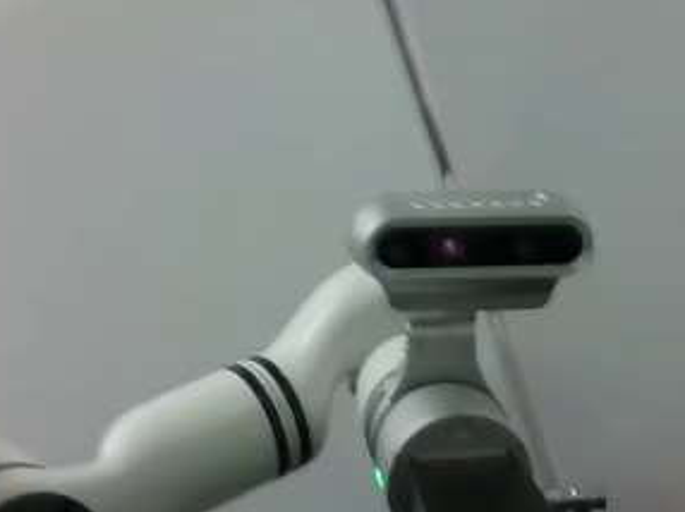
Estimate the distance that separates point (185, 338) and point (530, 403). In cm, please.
The distance is about 20.9 cm.
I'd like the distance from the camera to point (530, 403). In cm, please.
About 85.7 cm.
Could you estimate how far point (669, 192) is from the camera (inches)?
33.9 in or so.
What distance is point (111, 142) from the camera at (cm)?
Close to 88.9 cm.
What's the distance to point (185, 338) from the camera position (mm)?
I'd estimate 874 mm.
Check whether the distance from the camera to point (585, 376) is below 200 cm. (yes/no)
Yes
